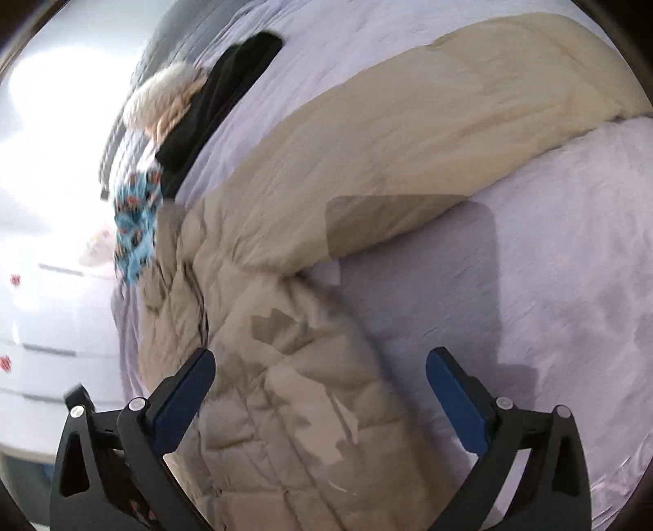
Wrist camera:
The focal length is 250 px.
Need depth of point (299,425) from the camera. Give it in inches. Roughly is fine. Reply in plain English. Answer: From the viewpoint of this photo, point (299,425) is 6 in away.
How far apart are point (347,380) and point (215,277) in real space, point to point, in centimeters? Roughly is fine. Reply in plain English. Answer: The direct distance between point (347,380) and point (215,277) works out to 19 cm.
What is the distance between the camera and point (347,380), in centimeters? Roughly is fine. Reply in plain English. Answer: Looking through the camera, point (347,380) is about 14 cm away.
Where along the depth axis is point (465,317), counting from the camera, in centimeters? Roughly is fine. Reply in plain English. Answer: Point (465,317) sits 11 cm from the camera.
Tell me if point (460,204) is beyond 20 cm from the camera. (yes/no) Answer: No.
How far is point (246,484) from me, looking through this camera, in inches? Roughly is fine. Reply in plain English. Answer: The distance between the lens and point (246,484) is 7 in.
